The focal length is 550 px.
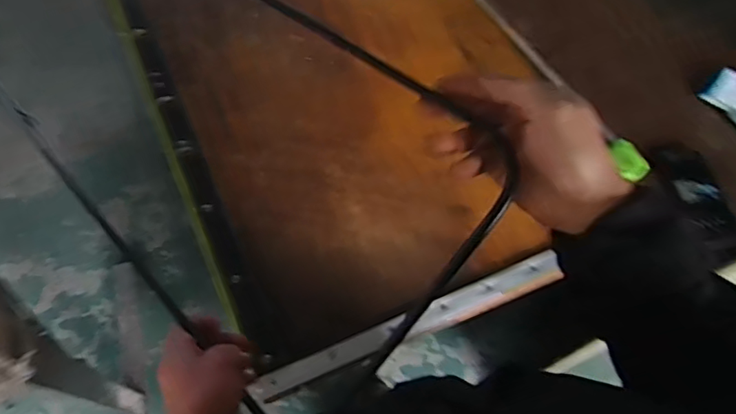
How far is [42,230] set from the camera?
147.7 centimetres

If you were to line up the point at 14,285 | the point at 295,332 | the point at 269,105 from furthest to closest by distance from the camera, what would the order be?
the point at 14,285, the point at 269,105, the point at 295,332

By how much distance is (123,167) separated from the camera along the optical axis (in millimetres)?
1598

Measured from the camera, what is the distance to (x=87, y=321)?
1.423 m

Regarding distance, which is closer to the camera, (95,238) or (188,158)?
(188,158)

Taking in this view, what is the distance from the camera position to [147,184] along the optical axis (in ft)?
5.239

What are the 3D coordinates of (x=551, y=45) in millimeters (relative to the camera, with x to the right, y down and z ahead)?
(374, -342, 1219)

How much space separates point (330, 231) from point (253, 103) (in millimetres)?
251

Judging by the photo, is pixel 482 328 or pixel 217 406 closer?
pixel 217 406

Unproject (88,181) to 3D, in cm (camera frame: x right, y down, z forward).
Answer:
(-86.0, -7.7, 156.8)

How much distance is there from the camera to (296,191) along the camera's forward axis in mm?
848

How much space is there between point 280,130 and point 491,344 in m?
0.969

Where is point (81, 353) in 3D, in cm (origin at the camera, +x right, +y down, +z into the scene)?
(-77.5, 39.8, 139.3)

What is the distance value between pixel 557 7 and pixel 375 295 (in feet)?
2.380

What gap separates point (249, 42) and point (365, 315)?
1.674ft

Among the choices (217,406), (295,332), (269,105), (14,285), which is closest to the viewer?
(217,406)

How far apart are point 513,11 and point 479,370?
0.941 m

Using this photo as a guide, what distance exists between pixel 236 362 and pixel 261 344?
27.0 cm

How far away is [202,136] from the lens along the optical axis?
0.848 m

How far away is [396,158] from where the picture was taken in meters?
0.904

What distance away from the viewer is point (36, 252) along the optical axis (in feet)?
4.830

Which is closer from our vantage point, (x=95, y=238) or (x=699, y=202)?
(x=699, y=202)

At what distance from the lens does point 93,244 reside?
1.475 metres
